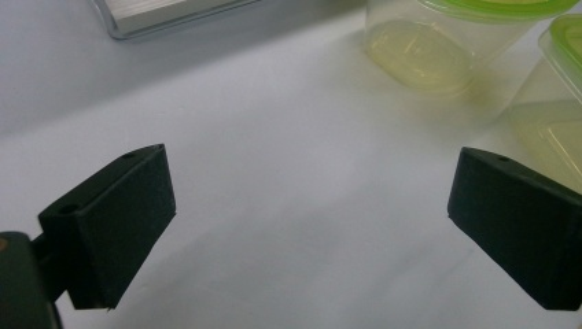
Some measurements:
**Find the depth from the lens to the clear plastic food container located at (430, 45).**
I'd say 207 millimetres.

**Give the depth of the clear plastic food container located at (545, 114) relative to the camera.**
Roughly 185 millimetres.

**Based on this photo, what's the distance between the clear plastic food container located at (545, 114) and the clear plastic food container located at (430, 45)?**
Looks like 84 millimetres.

